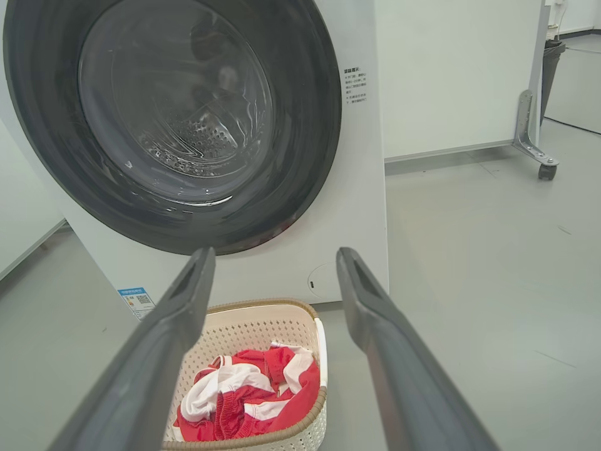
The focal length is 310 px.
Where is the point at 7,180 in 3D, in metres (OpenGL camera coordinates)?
(-1.023, 0.163, -1.017)

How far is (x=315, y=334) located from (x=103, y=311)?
0.718 m

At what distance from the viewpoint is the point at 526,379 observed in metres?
0.479

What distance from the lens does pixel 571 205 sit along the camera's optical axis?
0.845m

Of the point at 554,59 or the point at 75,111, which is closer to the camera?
the point at 75,111

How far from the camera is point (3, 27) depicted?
386 millimetres

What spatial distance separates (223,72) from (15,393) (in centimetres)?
87.3

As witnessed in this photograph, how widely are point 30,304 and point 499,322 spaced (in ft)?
4.498

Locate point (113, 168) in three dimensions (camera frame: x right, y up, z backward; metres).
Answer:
(-0.326, 0.099, -0.528)

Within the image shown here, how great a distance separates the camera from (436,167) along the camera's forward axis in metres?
1.235

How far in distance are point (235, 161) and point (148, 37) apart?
213mm

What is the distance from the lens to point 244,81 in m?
0.477

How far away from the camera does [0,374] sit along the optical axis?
72.0 centimetres

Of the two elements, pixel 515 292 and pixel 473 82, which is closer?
pixel 515 292

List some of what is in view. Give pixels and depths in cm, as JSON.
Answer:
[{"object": "laundry basket", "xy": [255, 326], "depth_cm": 54.7}]

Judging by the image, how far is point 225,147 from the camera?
0.549 metres

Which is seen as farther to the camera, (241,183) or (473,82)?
(473,82)

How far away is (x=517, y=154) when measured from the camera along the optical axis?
1172 millimetres
